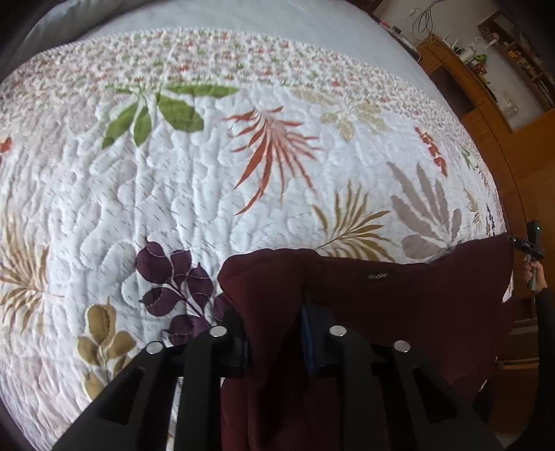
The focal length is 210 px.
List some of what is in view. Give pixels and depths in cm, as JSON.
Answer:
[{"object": "white quilt", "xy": [173, 208], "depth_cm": 13.4}, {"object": "pants", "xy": [382, 312], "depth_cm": 14.9}]

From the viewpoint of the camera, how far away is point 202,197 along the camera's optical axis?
14.3 centimetres

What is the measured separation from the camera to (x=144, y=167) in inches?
5.20

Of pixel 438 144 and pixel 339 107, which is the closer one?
pixel 339 107

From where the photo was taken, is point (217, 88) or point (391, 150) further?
point (391, 150)

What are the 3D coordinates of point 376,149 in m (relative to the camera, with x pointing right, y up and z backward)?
(0.119, 0.104, -0.222)

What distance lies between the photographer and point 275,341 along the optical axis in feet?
0.297

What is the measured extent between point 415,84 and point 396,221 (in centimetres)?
50.5

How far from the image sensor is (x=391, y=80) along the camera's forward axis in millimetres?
318

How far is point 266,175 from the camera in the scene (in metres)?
0.166

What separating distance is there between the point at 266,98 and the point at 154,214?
6.41 inches

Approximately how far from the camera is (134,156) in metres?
0.130

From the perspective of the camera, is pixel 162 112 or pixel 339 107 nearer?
pixel 162 112

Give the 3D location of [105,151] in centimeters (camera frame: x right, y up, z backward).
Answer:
(-13.8, 6.8, -12.1)

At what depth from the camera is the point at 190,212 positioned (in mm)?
138

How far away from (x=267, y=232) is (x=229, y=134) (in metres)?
0.092

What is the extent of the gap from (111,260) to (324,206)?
6.56 inches

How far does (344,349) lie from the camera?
0.216ft
